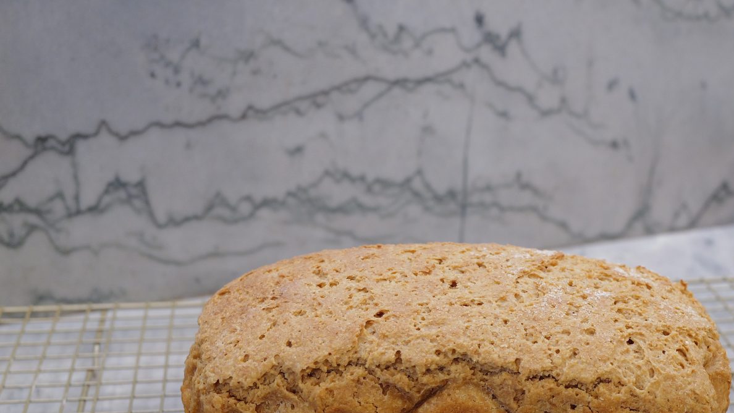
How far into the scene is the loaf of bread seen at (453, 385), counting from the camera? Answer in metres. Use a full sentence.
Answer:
The distance between the lens and the loaf of bread seen at (453, 385) is 0.521 m.
